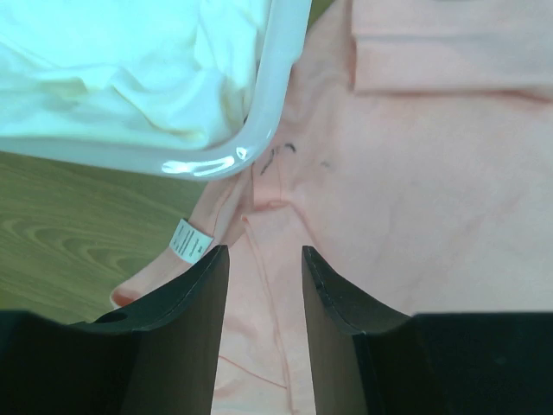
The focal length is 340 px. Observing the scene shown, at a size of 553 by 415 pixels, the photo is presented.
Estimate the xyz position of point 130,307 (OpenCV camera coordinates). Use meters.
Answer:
(-0.037, 0.023, 0.083)

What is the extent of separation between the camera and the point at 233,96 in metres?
0.17

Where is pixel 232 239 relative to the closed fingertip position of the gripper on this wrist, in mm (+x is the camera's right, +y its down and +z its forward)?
(-30, 3, 118)

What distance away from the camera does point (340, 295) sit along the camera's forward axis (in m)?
0.09

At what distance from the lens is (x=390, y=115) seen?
0.810ft

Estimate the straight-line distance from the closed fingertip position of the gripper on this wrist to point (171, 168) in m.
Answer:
0.06

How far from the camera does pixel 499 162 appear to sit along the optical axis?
24.2cm

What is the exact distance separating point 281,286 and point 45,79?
0.673ft

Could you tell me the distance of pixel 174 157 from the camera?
158 mm

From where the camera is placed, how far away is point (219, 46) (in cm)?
18.6

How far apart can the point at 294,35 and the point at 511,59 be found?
0.18 meters

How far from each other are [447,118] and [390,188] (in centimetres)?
6.4

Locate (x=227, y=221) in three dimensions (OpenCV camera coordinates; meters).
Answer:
(-0.040, 0.008, 0.266)

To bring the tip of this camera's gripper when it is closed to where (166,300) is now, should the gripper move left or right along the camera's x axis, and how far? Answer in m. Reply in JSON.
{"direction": "left", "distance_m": 0.023}

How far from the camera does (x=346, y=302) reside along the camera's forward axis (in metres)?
0.09

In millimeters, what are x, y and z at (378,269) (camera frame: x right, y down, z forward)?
(76, 44, 257)

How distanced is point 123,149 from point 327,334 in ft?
0.43

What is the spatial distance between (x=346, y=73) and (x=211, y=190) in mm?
134

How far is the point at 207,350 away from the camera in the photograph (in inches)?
4.11

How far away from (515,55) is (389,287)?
0.19 m

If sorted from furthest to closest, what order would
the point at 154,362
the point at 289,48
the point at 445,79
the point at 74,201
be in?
1. the point at 74,201
2. the point at 445,79
3. the point at 289,48
4. the point at 154,362

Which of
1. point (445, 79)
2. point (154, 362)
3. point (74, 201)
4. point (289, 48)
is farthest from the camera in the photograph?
point (74, 201)

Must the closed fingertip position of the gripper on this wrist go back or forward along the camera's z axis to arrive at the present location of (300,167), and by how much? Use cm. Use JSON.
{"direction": "forward", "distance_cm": 10.8}

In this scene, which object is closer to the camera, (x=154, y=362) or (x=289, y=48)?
(x=154, y=362)

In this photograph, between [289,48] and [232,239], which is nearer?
[289,48]

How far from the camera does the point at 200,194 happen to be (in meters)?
0.27

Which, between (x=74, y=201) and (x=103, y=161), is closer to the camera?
(x=103, y=161)
